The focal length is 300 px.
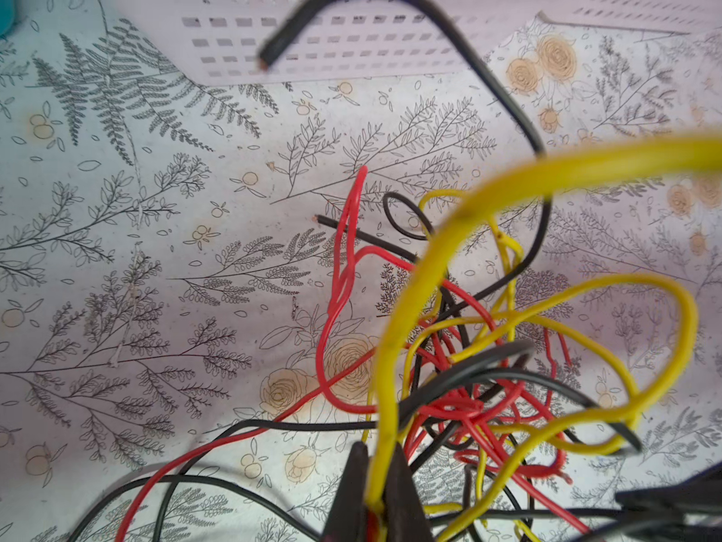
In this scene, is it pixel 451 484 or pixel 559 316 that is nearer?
pixel 451 484

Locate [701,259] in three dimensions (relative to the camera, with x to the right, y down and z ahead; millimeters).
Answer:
(302, -10, 252)

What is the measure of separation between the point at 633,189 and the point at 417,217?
0.657 feet

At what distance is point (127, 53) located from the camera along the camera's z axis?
191 millimetres

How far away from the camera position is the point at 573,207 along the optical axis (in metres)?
0.234

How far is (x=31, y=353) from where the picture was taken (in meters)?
0.161

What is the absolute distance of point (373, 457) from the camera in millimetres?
73

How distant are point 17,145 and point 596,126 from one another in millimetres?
391

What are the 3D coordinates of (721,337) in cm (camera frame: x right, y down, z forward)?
(31.5, 5.4, 24.4)

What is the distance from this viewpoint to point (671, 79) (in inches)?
10.78

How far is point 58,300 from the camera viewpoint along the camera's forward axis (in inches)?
6.55

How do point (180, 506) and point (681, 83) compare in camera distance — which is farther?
point (681, 83)

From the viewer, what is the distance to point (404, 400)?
0.091m

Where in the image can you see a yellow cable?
[391, 357]

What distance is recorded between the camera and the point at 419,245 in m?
0.206

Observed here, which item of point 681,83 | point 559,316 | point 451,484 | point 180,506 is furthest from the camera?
point 681,83

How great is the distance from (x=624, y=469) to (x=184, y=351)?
313 millimetres

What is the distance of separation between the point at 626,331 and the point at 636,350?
0.016 m
